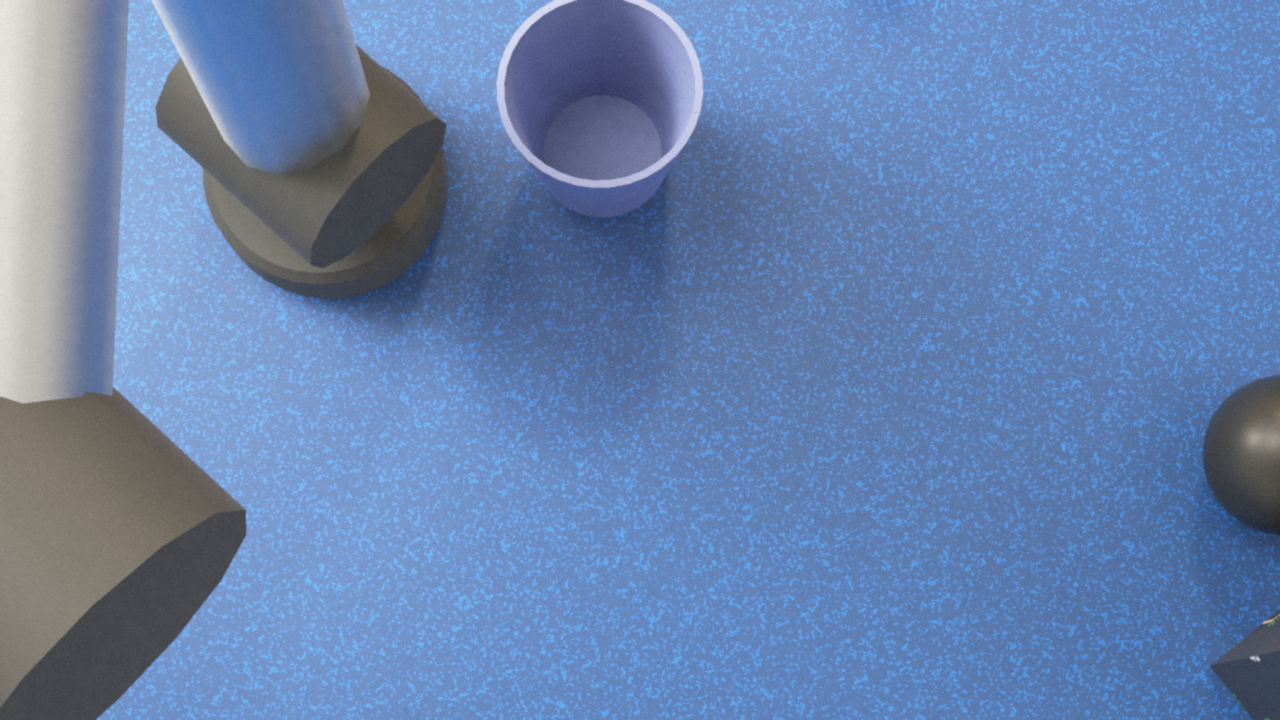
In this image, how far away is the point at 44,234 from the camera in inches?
15.94

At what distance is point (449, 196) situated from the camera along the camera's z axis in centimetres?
95.0

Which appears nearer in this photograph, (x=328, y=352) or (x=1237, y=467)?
(x=1237, y=467)

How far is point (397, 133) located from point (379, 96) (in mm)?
18

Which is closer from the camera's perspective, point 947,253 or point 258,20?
point 258,20

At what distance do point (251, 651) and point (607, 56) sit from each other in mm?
293

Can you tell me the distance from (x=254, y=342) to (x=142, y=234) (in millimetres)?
70

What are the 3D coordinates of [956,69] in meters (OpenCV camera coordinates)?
(0.141, -0.129, 0.963)

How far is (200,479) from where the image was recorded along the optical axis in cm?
42.3

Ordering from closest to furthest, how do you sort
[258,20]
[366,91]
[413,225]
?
[258,20], [366,91], [413,225]

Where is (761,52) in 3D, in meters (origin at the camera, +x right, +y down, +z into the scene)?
(0.054, -0.137, 0.964)

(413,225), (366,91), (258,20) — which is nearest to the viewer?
(258,20)

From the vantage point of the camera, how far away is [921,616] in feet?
3.004

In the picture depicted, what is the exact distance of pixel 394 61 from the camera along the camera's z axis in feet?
3.157

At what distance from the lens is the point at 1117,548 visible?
0.922m

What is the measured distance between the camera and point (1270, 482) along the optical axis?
0.867 metres

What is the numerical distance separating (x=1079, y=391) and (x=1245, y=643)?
0.126 metres

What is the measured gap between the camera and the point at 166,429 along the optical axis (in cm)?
93.0

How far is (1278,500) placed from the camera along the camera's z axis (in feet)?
2.852

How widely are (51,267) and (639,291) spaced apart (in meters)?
0.547

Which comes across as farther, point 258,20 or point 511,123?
point 511,123

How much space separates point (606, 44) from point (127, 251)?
9.02 inches

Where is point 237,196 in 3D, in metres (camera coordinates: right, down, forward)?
(-0.159, -0.064, 0.854)
